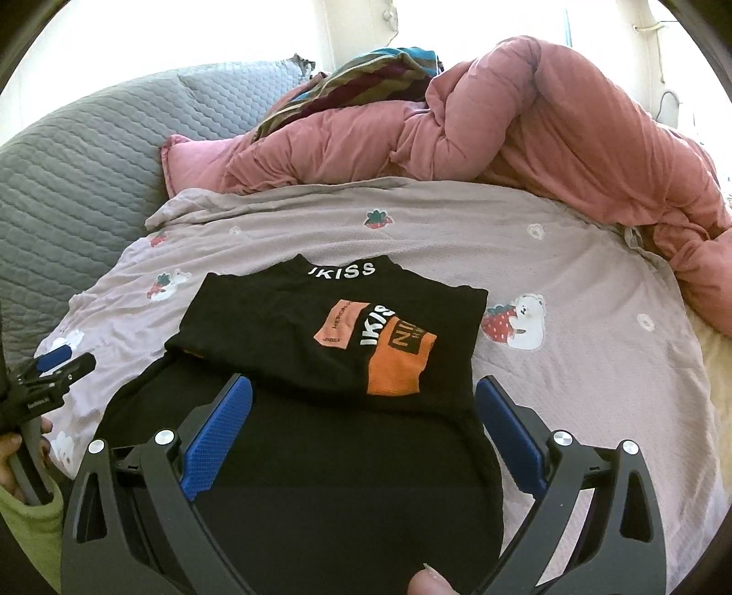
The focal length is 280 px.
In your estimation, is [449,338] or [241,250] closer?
[449,338]

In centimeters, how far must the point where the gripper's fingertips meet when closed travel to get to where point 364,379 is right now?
11.8

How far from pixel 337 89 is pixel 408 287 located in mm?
543

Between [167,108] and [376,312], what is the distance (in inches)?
42.34

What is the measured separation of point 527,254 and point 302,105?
0.638 meters

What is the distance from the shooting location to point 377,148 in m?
0.529

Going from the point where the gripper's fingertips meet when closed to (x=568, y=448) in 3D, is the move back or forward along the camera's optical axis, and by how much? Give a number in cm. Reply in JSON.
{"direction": "back", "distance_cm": 7.1}

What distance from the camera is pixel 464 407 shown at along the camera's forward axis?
8.58 inches

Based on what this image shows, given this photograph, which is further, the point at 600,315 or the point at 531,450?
the point at 600,315

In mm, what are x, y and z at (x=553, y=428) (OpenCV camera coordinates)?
(169, 114, 189)

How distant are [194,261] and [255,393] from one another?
355 mm

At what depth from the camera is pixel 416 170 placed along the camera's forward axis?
1.703 ft

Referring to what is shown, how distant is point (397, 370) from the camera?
0.248 meters

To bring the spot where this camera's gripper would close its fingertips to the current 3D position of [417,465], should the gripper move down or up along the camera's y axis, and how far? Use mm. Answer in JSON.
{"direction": "down", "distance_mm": 88}

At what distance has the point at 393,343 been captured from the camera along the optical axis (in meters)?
0.269

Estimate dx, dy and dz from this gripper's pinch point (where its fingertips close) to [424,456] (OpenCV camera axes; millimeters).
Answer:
(46, 84, 62)

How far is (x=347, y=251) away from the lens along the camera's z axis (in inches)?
17.11

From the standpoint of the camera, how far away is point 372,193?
1.800 ft

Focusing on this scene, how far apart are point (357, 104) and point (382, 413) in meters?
0.662

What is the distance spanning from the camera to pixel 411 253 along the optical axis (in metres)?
0.400

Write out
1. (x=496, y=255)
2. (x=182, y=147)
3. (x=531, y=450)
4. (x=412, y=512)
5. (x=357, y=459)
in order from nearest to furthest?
1. (x=531, y=450)
2. (x=412, y=512)
3. (x=357, y=459)
4. (x=496, y=255)
5. (x=182, y=147)

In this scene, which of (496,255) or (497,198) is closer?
(496,255)

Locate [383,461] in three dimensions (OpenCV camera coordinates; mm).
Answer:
(15, 123, 191)

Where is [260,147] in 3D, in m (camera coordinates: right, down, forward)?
(-0.246, -0.367, 0.565)

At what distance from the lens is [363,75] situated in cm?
50.3

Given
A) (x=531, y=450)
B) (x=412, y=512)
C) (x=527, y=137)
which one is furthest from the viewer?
(x=527, y=137)
